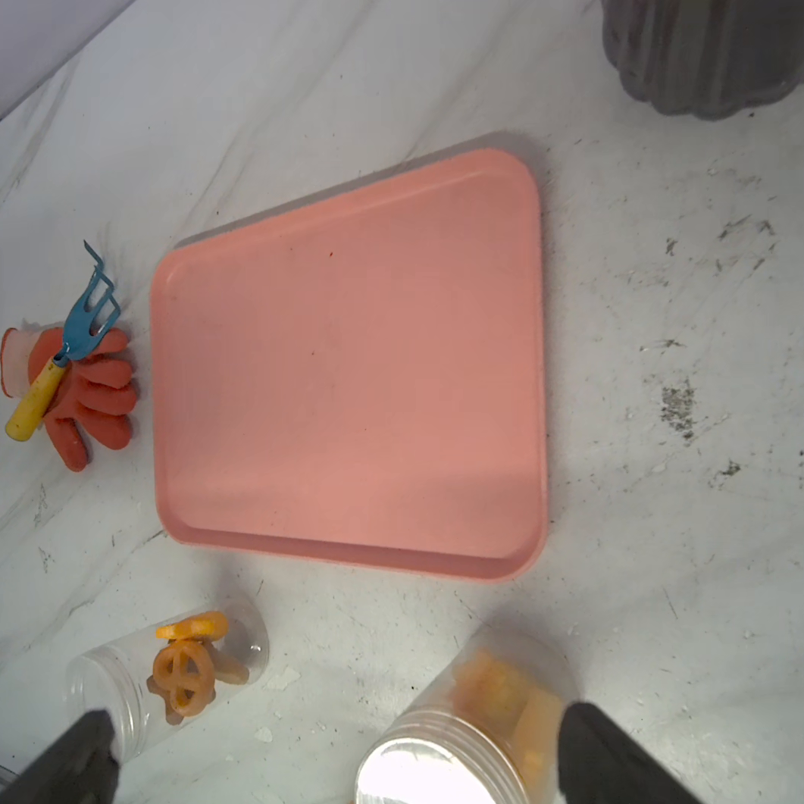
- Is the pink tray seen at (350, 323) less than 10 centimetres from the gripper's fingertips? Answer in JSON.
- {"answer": false}
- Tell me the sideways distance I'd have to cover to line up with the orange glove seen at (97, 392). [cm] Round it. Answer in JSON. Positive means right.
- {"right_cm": -22}
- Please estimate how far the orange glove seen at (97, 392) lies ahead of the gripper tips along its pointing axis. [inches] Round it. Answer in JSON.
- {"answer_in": 15}
